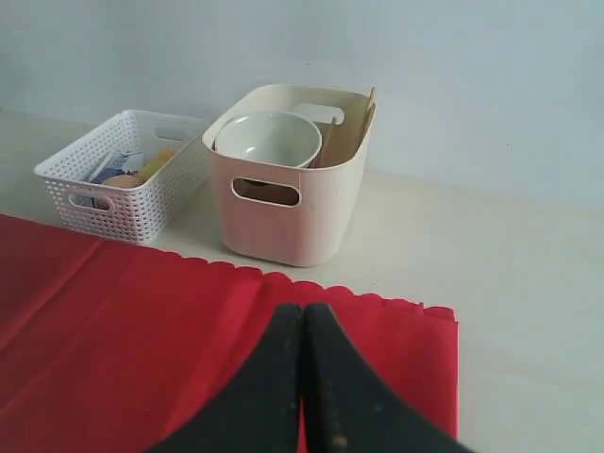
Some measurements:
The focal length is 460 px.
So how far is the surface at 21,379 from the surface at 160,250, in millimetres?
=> 203
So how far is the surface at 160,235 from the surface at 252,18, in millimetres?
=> 344
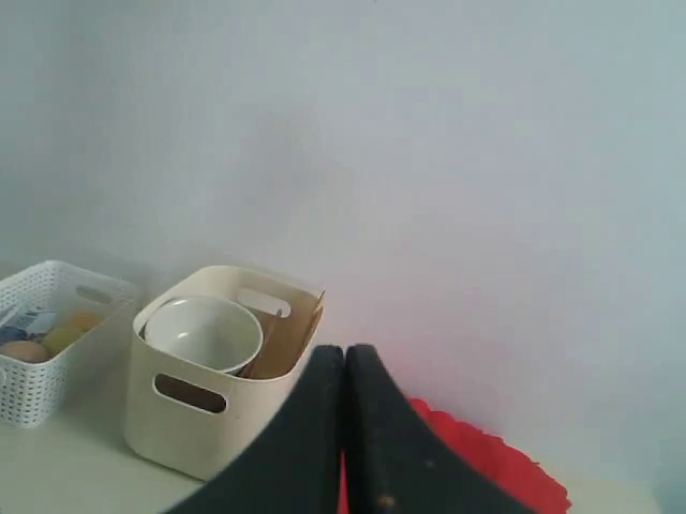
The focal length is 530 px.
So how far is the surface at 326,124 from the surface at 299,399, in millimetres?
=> 631
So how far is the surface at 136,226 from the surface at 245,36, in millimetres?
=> 333
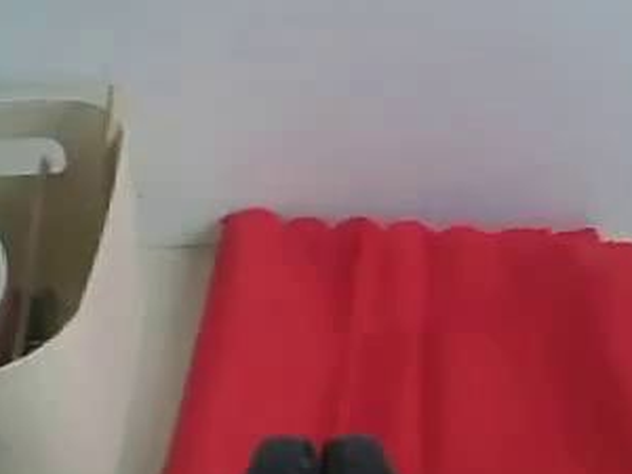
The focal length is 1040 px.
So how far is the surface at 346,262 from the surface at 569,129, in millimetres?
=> 169
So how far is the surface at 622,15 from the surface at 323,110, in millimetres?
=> 191
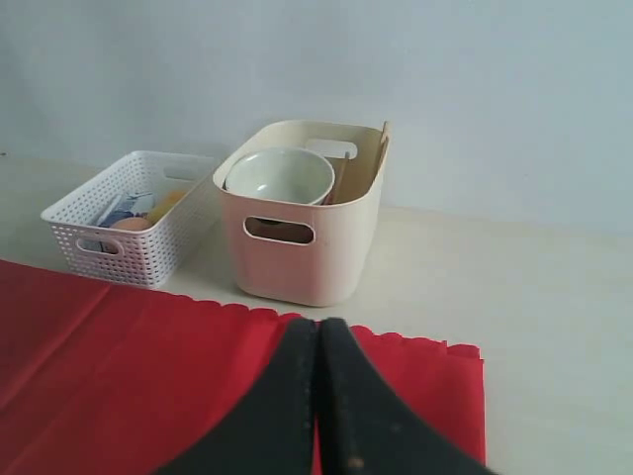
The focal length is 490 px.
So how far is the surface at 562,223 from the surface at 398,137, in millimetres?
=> 268
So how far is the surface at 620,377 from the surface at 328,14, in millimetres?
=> 539
